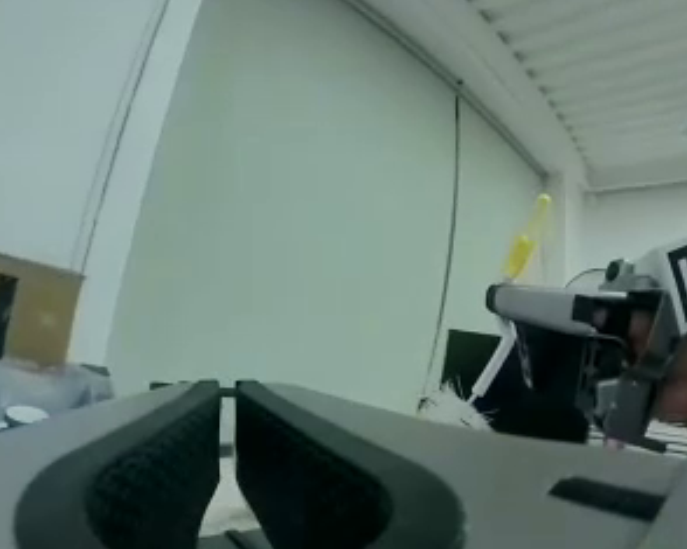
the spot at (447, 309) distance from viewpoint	2.24 metres
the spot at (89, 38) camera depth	0.63 metres
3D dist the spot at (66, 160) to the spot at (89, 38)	0.36 metres
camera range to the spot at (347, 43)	1.57 metres
